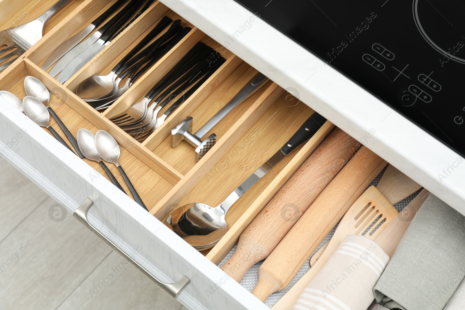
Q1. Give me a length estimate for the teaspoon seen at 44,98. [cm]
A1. About 15.0 centimeters

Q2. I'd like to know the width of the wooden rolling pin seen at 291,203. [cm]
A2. About 4.4 centimeters

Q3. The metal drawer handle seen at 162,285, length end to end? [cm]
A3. About 16.9 centimeters

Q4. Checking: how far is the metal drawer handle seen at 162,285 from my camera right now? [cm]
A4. About 78.7 centimeters

